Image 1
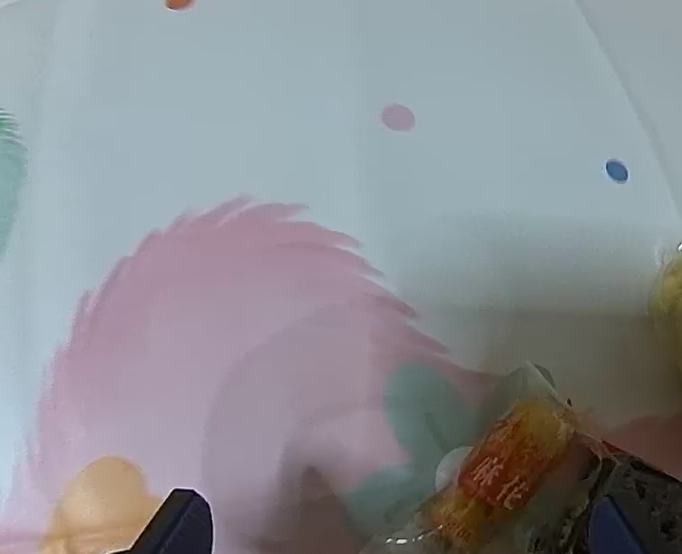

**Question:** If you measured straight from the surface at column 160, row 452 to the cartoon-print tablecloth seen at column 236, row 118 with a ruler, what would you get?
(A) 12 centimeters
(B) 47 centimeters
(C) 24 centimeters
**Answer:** A

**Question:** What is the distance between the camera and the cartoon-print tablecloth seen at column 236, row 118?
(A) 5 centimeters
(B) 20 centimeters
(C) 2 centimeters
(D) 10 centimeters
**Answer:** B

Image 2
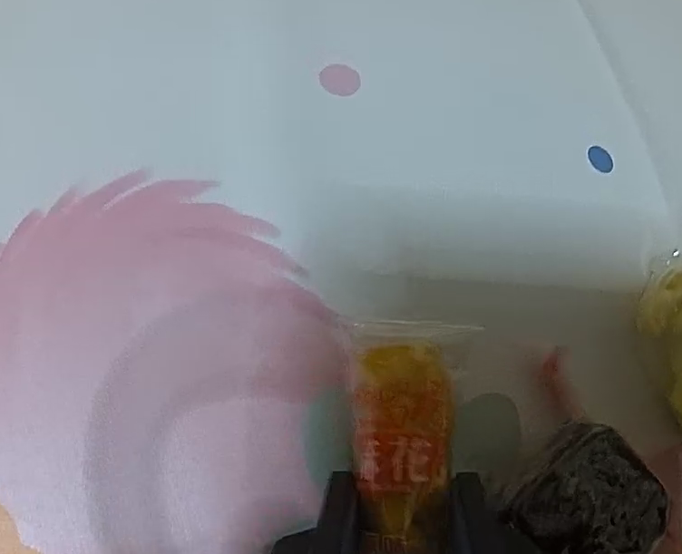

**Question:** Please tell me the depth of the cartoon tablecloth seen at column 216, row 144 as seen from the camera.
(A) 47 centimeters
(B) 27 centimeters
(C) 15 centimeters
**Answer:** C

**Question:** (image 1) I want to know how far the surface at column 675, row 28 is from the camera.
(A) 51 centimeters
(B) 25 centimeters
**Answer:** B

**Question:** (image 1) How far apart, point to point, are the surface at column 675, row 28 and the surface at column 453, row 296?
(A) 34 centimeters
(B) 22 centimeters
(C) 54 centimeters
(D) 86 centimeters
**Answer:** B

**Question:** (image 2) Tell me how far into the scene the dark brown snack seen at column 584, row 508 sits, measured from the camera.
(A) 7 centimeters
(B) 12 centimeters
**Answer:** B

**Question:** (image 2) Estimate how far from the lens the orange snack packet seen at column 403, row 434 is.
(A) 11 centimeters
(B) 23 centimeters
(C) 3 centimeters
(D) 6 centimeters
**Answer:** A

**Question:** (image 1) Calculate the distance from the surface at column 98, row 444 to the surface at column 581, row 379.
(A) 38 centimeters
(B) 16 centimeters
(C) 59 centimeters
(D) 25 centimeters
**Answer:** B

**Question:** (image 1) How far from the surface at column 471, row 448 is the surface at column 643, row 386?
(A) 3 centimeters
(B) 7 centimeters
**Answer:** B

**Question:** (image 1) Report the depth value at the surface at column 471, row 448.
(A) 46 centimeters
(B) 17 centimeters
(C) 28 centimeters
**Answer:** B

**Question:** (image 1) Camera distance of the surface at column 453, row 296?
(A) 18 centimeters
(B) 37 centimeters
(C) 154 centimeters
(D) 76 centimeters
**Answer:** A

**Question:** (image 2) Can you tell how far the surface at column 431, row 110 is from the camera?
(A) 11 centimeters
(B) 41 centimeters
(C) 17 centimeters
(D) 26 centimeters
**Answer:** C

